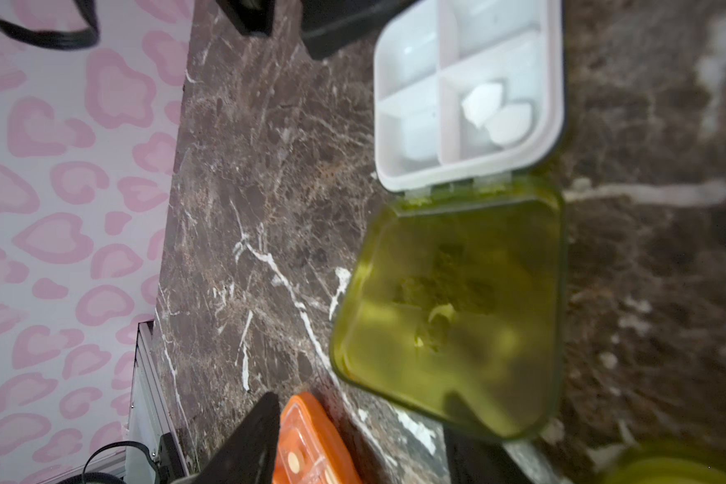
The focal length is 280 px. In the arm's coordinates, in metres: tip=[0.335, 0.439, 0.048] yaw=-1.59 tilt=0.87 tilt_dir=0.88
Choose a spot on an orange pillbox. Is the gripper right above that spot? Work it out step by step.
Orange pillbox: pixel (313, 450)
Where the gripper would land: (417, 375)
Gap right in the picture ≈ -0.058 m
Gap up in the picture ≈ -0.050 m
Picture right, in the arm's axes = (cos(yaw), sin(yaw)) = (cos(-1.59), sin(-1.59)) = (-0.019, -1.000)
Picture up, in the arm's axes = (-sin(yaw), cos(yaw)) = (1.000, -0.019)
Move = gap right × picture right + gap up × picture up = -0.058 × (-0.019, -1.000) + (-0.050) × (1.000, -0.019) = (-0.049, 0.059) m
Goal = tip + move = (0.335, 0.439) + (-0.049, 0.059) = (0.286, 0.498) m
Distance to move = √((-0.049)² + 0.059²) = 0.077 m
Lined up (within 0.02 m)? 0.077 ≥ 0.02, so no
